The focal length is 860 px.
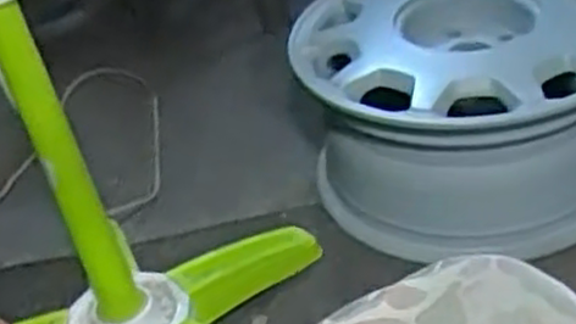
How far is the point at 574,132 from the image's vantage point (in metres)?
0.895

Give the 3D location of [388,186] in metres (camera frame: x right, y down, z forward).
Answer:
(0.124, 0.030, 1.056)

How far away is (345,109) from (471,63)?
6.28 inches

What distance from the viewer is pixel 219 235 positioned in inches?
43.59

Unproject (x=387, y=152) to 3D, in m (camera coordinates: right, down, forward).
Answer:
(0.118, -0.011, 1.016)

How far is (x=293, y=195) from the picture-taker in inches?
47.35

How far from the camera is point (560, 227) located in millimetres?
972

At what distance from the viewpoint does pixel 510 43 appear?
3.473 ft

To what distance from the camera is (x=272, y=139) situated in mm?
1340

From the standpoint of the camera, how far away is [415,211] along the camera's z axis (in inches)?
41.06

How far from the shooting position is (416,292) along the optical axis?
371 mm

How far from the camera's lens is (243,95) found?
1478mm

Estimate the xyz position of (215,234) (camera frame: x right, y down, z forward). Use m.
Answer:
(-0.088, 0.092, 1.113)
